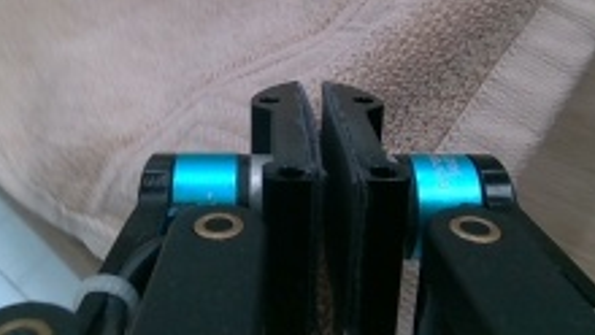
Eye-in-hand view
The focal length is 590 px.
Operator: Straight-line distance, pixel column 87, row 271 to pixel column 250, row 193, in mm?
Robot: Approx. 137 millimetres
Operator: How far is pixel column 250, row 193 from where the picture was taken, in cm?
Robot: Approx. 8.6 centimetres
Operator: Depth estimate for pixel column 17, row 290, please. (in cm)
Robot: Approx. 19.9 centimetres
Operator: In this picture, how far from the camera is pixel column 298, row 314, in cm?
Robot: Approx. 8.7 centimetres
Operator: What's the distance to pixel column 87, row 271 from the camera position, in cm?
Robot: Approx. 20.2 centimetres
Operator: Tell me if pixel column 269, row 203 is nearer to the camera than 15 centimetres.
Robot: Yep
